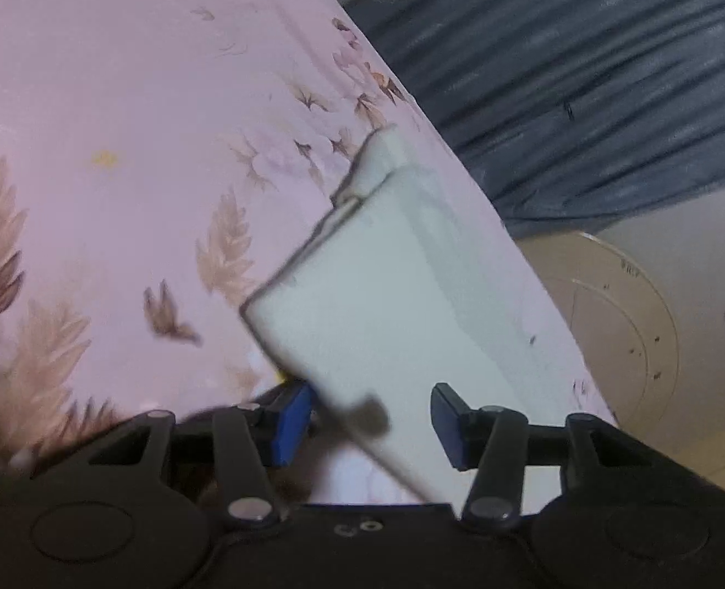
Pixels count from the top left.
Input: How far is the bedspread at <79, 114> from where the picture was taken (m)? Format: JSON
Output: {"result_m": 0.09}
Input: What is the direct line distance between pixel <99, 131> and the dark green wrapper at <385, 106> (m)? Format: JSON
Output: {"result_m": null}
